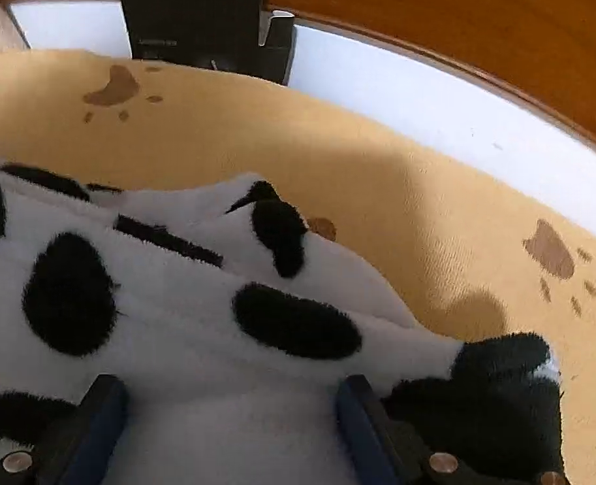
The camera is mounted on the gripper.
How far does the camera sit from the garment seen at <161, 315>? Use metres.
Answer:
0.115 m.
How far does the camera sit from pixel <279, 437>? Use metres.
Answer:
0.103 m.
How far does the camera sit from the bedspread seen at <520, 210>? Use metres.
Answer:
0.215 m.
